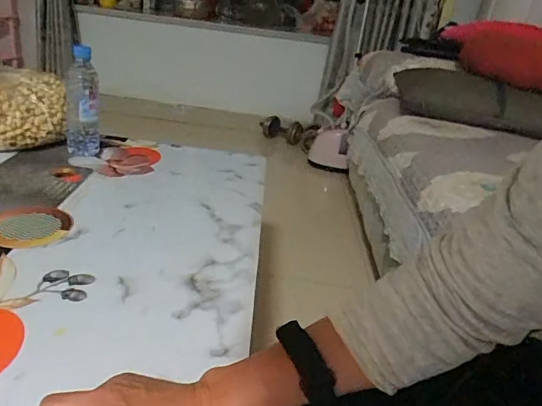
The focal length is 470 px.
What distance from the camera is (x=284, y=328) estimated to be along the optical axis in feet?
1.269

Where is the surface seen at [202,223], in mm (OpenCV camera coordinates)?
(-113, 34, 769)

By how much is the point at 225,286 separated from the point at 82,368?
21.2 centimetres

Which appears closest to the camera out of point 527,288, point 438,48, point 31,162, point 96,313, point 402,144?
point 527,288

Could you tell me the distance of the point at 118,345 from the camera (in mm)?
478

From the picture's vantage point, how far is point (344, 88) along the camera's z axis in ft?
8.445

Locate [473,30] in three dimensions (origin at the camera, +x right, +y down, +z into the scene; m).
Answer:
(0.987, -0.844, 2.373)

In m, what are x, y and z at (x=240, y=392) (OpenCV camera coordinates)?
(-0.025, 0.150, 0.372)

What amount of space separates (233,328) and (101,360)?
146 mm

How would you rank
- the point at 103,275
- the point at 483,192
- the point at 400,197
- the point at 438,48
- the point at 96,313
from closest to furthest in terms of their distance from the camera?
the point at 96,313 → the point at 103,275 → the point at 483,192 → the point at 400,197 → the point at 438,48

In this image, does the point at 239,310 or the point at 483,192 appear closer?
the point at 239,310

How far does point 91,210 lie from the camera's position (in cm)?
74.7

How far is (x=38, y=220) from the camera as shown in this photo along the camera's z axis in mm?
692

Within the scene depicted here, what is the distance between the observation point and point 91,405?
34.0 cm

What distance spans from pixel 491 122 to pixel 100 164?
4.593 feet

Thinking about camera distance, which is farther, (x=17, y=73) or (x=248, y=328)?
(x=17, y=73)

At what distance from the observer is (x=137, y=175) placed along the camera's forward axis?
0.924 metres

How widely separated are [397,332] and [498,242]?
10.5 cm

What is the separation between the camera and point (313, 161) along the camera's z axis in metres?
2.693

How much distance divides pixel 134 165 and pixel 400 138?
96.7 cm

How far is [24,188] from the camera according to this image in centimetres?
79.7

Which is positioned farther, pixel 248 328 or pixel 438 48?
pixel 438 48

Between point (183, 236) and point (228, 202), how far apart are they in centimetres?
15.1
